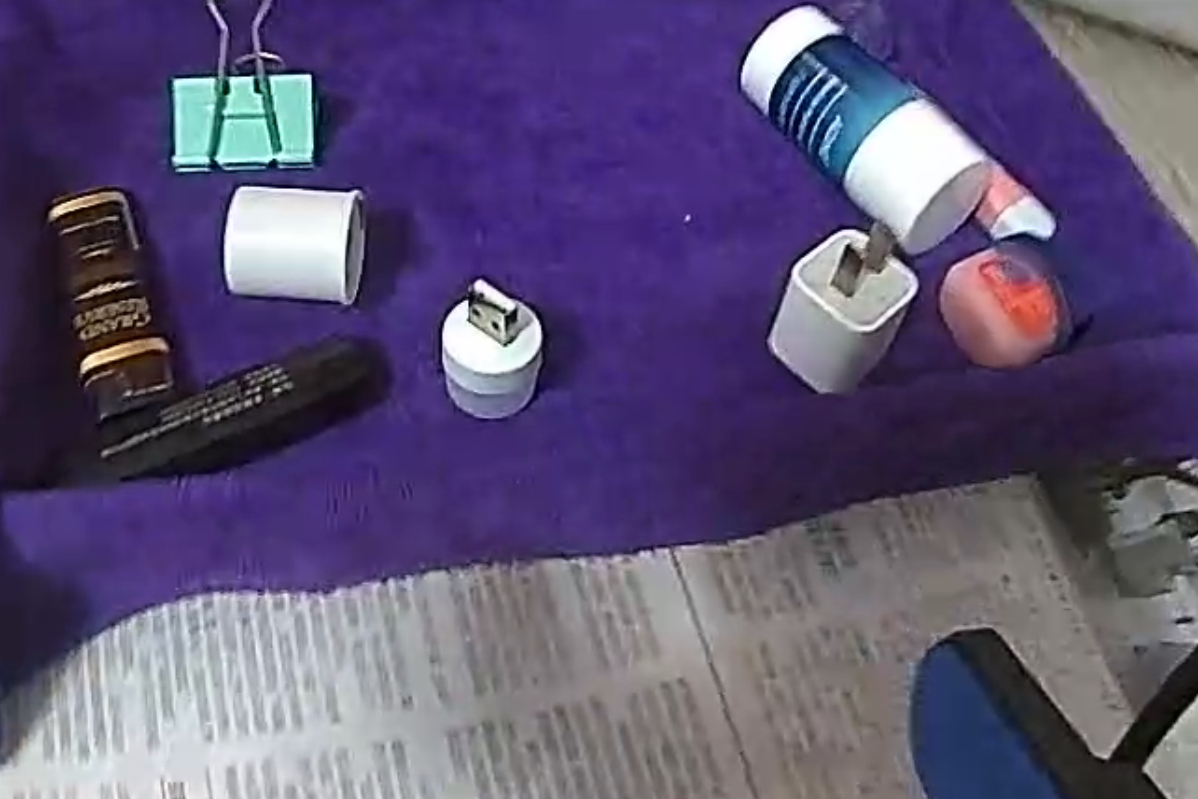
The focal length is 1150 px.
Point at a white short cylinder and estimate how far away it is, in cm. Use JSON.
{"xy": [293, 245], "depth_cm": 28.0}
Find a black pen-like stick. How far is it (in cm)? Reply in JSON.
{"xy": [252, 413], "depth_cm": 26.2}
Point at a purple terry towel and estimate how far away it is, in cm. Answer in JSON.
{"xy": [588, 142], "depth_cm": 33.7}
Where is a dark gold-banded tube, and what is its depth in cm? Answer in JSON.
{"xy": [107, 310], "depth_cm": 28.4}
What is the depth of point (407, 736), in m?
0.233
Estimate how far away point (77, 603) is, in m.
0.238
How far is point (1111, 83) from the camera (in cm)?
37.6
